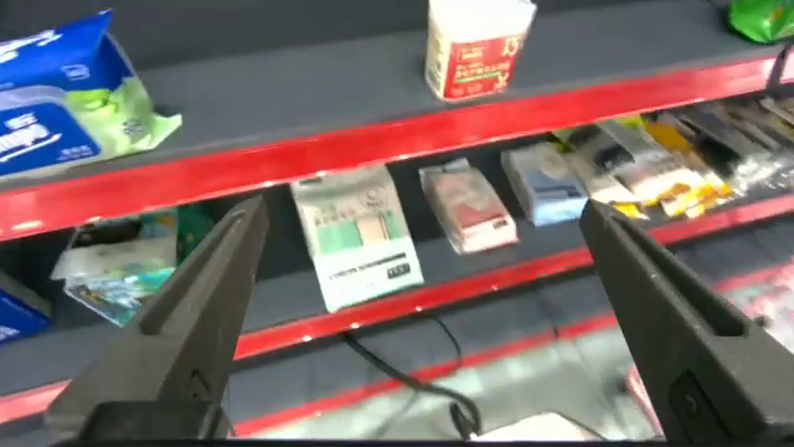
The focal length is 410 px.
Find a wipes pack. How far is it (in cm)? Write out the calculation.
Location: (78, 117)
Edge pixels: (62, 28), (94, 161)
Apparent span = √((94 − 62)² + (161 − 28)²) = 137 px
True span ≈ 9.7 cm
Depth = focal length × true span ÷ apparent span = 410 × 9.7 ÷ 137 = 29.0 cm
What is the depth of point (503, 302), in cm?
114.9
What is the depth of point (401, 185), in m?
0.84
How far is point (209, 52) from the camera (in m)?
0.43
